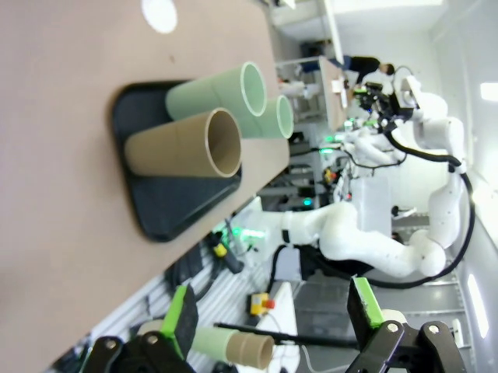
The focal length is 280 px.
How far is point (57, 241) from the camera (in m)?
0.291
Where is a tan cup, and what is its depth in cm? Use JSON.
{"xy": [198, 145], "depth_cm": 31.4}
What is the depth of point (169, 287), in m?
0.673
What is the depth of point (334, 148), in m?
2.314
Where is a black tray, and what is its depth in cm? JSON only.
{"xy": [168, 203], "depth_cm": 47.5}
